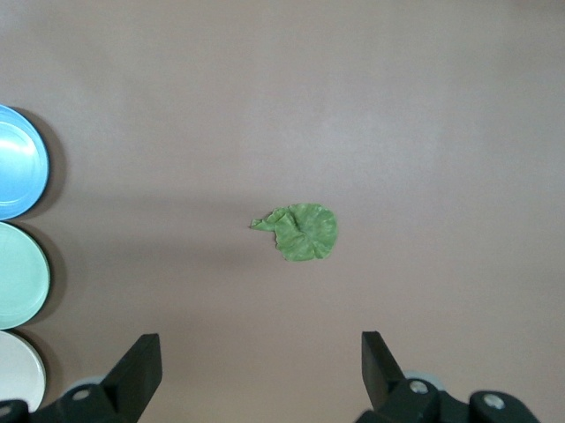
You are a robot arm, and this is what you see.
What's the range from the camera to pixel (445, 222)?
About 0.589 m
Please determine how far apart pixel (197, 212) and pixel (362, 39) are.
About 0.400 m
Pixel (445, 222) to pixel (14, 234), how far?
About 0.748 m
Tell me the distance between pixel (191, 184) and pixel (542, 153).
About 0.599 m
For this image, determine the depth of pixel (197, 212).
About 0.595 m
